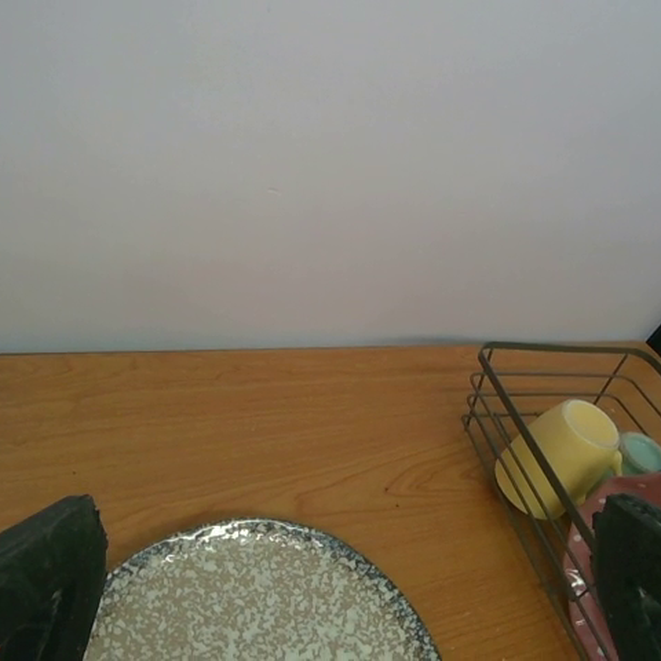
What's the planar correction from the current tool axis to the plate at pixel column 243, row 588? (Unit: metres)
0.075 metres to the left, then 0.268 metres down

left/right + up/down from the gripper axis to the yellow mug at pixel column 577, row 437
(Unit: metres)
0.206 metres to the right, then 0.210 metres down

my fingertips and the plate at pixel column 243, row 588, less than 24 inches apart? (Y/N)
Y

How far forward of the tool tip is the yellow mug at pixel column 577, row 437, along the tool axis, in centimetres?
32.1 centimetres

